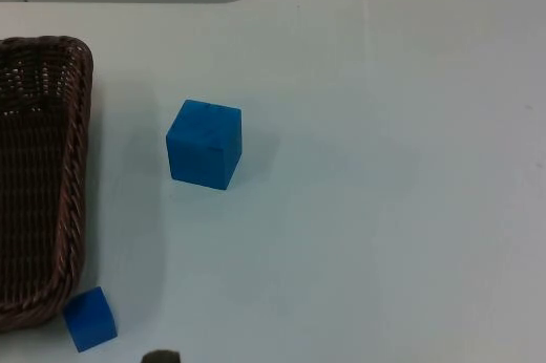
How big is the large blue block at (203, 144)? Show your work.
Physical size ≈ 6.7 cm
Edges: (196, 184), (211, 104)
Apparent size = √((211 − 196)² + (184 − 104)²) = 81 px
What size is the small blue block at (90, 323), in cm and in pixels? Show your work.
Physical size ≈ 3.7 cm
Edges: (78, 294), (99, 343)
Apparent size = √((99 − 78)² + (343 − 294)²) = 53 px
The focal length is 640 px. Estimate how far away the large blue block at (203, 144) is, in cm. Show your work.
Distance = focal length × physical size / apparent size = 640 × 6.7 / 81 = 52.9 cm
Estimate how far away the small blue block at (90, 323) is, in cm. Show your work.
Distance = focal length × physical size / apparent size = 640 × 3.7 / 53 = 44.7 cm
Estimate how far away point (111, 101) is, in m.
0.617
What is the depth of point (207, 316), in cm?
45.1
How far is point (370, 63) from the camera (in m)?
0.634
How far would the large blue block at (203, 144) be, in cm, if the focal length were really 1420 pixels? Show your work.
Distance = focal length × physical size / apparent size = 1420 × 6.7 / 81 = 117.5 cm
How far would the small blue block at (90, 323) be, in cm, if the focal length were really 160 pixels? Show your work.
Distance = focal length × physical size / apparent size = 160 × 3.7 / 53 = 11.2 cm
